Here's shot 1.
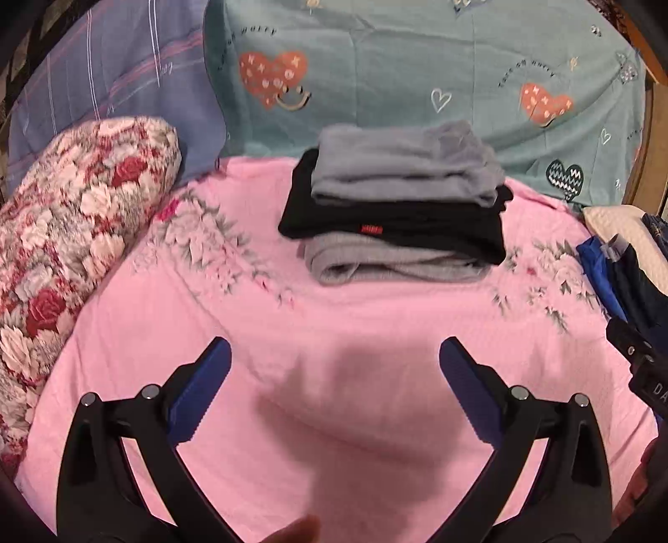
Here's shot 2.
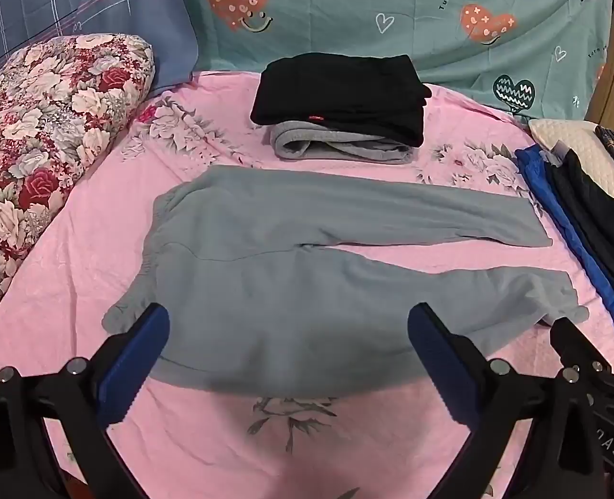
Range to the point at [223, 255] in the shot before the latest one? The camera depth at the point at [223, 255] in the shot before the latest one is 33.2cm.
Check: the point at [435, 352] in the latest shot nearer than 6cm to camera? no
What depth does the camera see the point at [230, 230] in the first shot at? Relative to the camera, the point at [230, 230] in the first shot sits at a depth of 36.7cm.
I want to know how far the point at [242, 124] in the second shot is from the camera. The point at [242, 124] in the second shot lies at roughly 49.8cm from the camera.
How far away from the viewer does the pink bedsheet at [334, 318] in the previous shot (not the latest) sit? The image puts the pink bedsheet at [334, 318] in the previous shot (not the latest) at a depth of 27.0cm.
